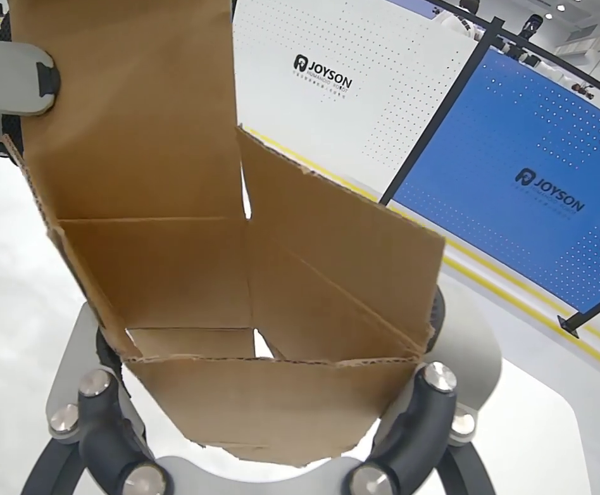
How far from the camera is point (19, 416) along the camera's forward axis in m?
0.227

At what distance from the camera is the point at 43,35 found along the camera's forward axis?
0.088m

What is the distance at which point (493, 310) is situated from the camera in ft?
6.443

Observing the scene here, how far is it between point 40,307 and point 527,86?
82.86 inches

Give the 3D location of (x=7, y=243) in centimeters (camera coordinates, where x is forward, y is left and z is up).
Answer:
(33.7, 36.4, 0.5)

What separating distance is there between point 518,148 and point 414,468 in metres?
2.099

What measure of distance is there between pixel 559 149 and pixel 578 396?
1.326 m

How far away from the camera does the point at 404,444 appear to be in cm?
6.5

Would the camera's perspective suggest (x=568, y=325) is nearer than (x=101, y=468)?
No

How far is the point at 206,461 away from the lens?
0.863ft

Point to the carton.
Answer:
[230,286]

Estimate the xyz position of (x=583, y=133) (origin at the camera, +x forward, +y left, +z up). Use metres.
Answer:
(1.618, -1.450, 0.579)

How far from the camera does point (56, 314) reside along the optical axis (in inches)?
11.93

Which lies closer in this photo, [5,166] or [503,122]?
[5,166]

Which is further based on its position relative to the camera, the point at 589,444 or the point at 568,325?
the point at 568,325

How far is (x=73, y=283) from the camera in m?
0.335

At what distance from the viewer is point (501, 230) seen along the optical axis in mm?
1957

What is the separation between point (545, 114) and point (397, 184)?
80.3 cm
